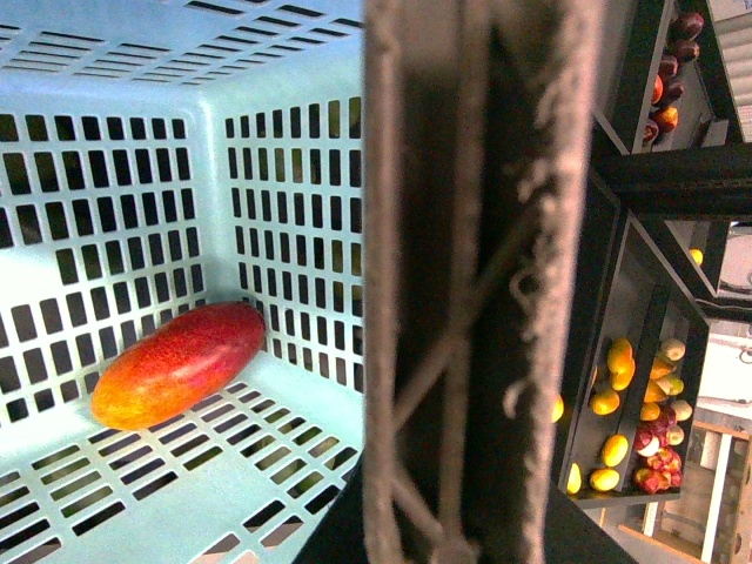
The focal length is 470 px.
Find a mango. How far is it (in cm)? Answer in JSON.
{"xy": [176, 366], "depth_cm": 27.2}
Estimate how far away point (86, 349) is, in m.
0.288
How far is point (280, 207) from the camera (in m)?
0.294
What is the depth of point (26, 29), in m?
0.182
